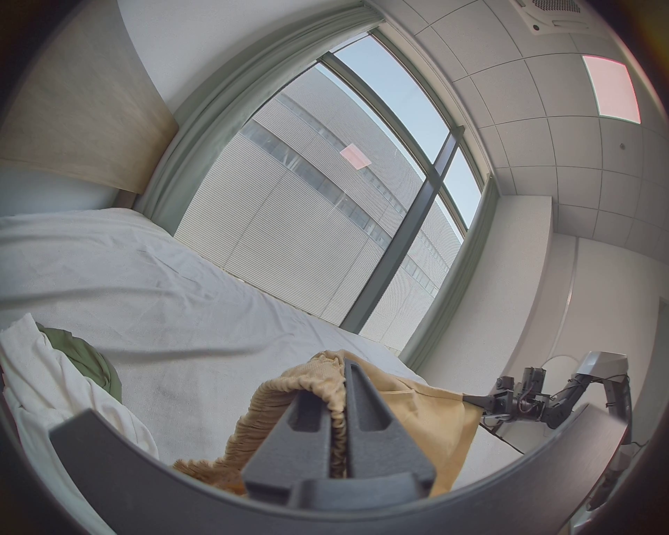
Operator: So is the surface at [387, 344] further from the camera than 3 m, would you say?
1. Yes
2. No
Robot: 2
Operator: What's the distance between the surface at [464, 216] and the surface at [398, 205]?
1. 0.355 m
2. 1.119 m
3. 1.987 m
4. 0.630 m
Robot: 2
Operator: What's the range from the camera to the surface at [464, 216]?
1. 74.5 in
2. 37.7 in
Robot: 1
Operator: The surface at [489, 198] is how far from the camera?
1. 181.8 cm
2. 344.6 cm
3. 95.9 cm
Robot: 1
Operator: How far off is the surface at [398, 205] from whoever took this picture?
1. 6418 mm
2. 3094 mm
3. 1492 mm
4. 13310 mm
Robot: 3
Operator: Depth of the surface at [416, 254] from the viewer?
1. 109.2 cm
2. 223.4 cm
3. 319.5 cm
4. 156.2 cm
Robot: 4
